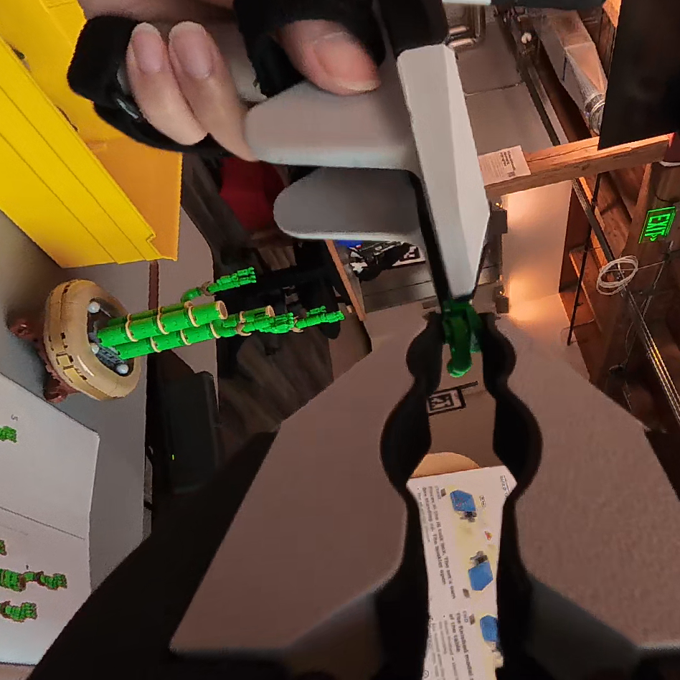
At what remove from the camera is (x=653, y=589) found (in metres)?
0.06

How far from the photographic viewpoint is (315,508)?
83mm

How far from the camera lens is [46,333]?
0.51 meters

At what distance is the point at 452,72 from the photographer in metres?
0.15

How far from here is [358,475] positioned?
88 mm

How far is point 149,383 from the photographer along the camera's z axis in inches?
28.33

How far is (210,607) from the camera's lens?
7.2 centimetres

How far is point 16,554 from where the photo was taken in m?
0.45
